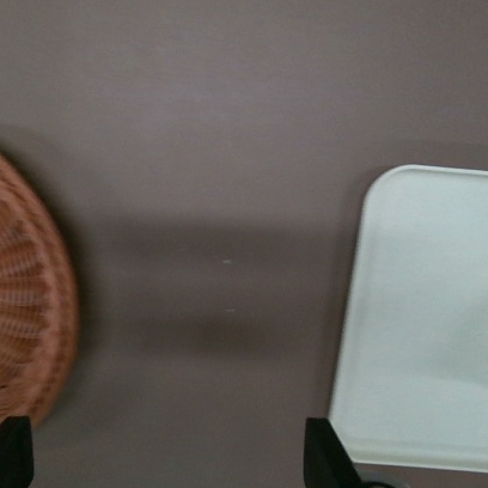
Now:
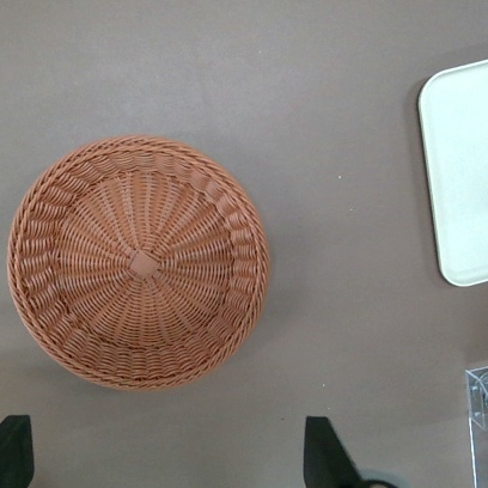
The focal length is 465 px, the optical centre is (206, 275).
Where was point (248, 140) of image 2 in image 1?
[109, 169]
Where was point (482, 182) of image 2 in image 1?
[422, 334]
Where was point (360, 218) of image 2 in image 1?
[240, 326]
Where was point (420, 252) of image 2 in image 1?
[308, 397]
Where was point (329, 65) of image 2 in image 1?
[255, 101]
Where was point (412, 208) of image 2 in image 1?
[314, 336]
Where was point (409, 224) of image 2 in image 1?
[305, 355]
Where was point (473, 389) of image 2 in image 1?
out of view
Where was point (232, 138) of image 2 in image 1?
[88, 158]
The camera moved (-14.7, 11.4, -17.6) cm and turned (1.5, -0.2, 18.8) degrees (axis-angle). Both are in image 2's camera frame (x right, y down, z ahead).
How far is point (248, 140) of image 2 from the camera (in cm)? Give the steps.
In image 1: (109, 169)
Lens distortion: small
Without the rotation = (109, 169) rotated by (-1.5, 0.2, -18.8) degrees = (84, 218)
Disparity in x = 84 - 248 = -164 px
Pixels from centre = 84 - 206 = -122 px
Depth = (focal length * move right - pixels from centre * move ahead) / disparity = (465 * (-14.7) - (-122) * (-17.6)) / (-164) = (-6835.5 - 2147.2) / (-164) = -8982.7 / (-164) = 54.8 cm
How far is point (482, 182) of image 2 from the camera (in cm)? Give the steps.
In image 1: (422, 334)
Lens distortion: small
Without the rotation = (422, 334) rotated by (-1.5, 0.2, -18.8) degrees = (434, 273)
Disparity in y = 273 - 182 = 91 px
Pixels from centre = 273 - 275 = -2 px
Depth = (focal length * move down - pixels from centre * move ahead) / disparity = (465 * 11.4 - (-2) * (-17.6)) / 91 = (5301 - 35.2) / 91 = 5265.8 / 91 = 57.9 cm
